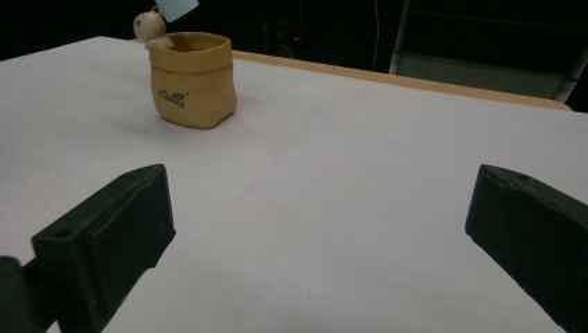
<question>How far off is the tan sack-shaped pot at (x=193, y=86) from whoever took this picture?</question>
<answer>27 cm.</answer>
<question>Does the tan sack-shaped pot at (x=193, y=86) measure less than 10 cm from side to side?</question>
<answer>Yes.</answer>
